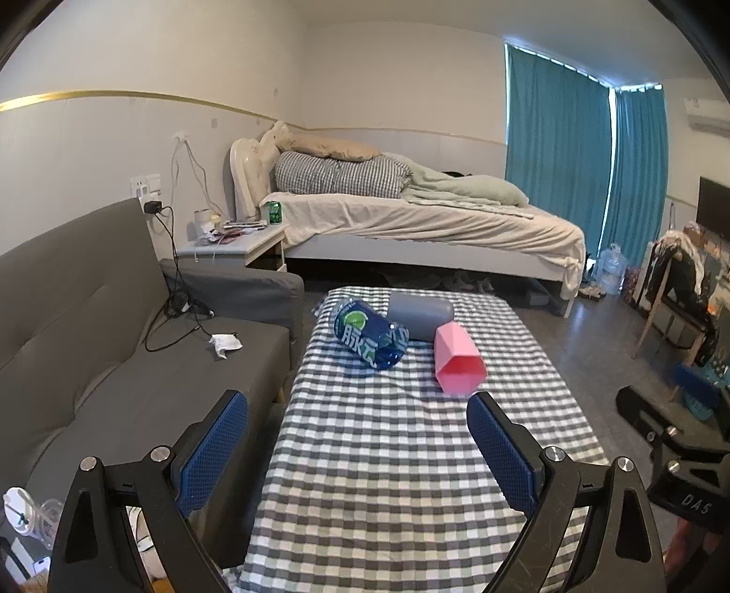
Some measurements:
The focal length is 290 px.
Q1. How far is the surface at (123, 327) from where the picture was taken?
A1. 645 millimetres

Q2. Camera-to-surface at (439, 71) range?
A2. 2269 millimetres

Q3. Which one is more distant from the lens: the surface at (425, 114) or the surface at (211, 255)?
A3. the surface at (425, 114)

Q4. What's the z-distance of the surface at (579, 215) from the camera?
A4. 2671 millimetres

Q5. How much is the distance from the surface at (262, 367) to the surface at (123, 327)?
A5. 482 millimetres

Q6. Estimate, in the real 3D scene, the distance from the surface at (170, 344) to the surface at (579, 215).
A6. 3889 millimetres

